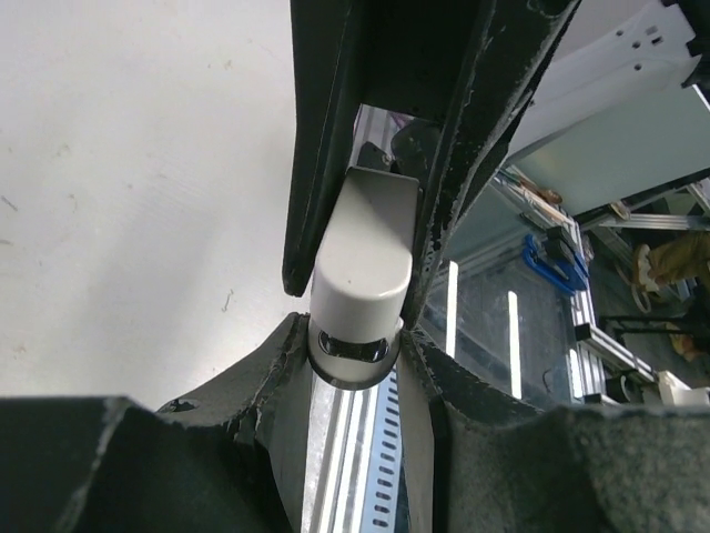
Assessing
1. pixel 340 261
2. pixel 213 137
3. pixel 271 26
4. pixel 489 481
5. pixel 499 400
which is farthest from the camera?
pixel 271 26

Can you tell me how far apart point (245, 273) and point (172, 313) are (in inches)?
2.94

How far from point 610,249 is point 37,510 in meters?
3.441

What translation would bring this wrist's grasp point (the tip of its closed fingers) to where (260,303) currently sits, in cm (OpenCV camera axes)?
(-8.4, 1.1, 23.2)

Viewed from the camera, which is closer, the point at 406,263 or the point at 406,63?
the point at 406,263

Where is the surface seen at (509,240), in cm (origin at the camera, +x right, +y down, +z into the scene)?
(25.7, -5.1, 72.4)

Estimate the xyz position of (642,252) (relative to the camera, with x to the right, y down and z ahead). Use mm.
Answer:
(1896, -121, 2841)

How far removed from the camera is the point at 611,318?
9.166 ft

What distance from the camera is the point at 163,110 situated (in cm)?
39.3

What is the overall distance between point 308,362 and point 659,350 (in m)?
3.781

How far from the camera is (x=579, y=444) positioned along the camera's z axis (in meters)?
0.031

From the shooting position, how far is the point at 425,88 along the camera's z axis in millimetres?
141

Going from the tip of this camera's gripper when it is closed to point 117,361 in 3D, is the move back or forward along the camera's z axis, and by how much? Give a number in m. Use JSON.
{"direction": "forward", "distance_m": 0.145}

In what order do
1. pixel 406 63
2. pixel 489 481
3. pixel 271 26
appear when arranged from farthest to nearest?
pixel 271 26
pixel 406 63
pixel 489 481

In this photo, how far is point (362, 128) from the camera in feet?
1.879

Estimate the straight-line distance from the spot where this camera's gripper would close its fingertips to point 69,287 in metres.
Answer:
0.243

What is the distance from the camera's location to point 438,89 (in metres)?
0.139

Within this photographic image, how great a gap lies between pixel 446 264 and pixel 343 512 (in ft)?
1.093

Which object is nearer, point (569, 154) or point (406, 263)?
point (406, 263)

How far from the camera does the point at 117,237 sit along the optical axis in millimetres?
326

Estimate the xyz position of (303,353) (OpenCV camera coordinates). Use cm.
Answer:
(-1.3, 2.0, 10.5)

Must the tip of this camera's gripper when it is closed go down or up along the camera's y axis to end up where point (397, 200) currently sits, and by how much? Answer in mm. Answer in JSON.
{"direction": "up", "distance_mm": 36}

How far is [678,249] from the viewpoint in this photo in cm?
265.6

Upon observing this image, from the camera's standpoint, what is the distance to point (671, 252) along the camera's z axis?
2687mm

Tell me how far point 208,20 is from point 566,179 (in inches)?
28.13

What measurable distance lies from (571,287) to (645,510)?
0.814m

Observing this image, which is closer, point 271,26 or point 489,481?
point 489,481
